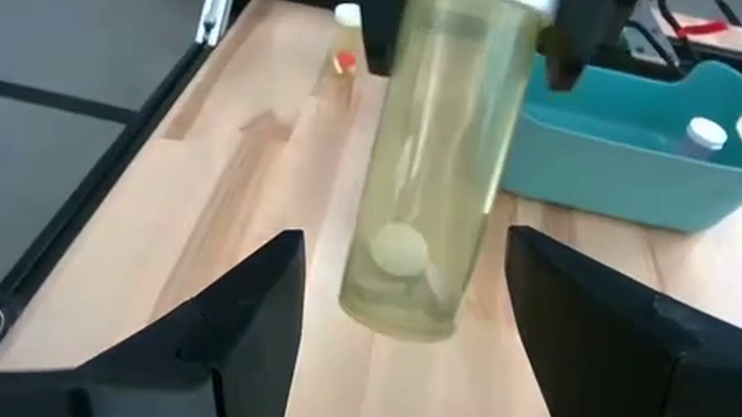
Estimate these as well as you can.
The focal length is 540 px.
What is the Euclidean distance from the gripper fingertips to the white-capped bottle located at <704, 132>? Reply in plain English.
Answer: The Euclidean distance from the gripper fingertips to the white-capped bottle located at <704, 132> is 36.6 cm.
